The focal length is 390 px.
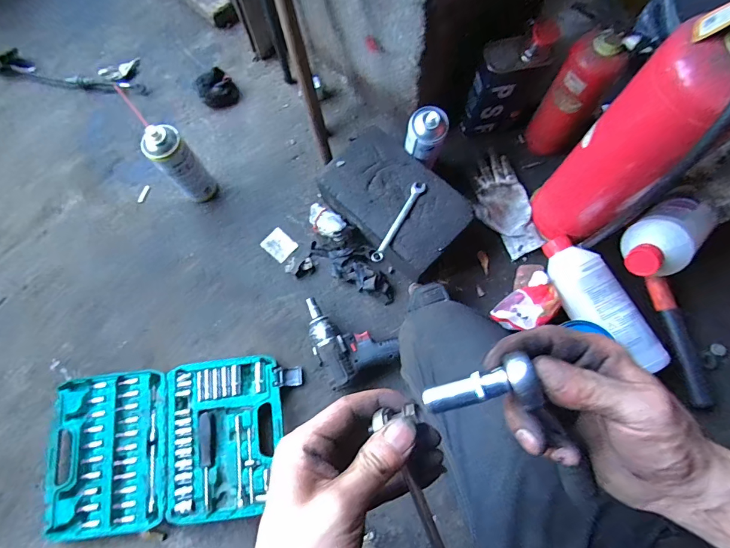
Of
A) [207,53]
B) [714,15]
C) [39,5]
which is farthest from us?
[39,5]

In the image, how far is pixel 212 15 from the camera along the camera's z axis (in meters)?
0.908

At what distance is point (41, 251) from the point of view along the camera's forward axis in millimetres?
793

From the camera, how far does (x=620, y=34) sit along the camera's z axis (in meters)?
0.558

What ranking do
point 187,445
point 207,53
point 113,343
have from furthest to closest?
point 207,53, point 113,343, point 187,445

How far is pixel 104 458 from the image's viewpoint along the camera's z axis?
25.90 inches

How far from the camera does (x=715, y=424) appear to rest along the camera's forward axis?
0.697 metres

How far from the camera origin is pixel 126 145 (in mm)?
846

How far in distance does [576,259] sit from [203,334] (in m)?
0.686

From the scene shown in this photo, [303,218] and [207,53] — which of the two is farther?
[207,53]

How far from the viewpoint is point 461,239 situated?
2.467 feet

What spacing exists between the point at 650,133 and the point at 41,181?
1093 millimetres

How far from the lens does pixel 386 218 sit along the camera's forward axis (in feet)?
2.245

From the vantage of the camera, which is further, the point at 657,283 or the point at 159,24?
the point at 159,24

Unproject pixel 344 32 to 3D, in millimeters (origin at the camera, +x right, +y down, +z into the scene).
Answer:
(-37, -426, 703)

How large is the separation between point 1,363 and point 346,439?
32.80 inches

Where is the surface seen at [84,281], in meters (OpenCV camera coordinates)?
(-0.552, 0.015, 0.772)

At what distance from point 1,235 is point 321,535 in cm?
97.1

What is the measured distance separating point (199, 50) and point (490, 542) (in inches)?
42.26

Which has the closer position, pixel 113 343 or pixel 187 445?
pixel 187 445

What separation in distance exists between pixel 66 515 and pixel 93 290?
0.388m

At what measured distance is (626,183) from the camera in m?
0.557

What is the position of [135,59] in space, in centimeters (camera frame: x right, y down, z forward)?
(-52.9, -49.3, 91.6)
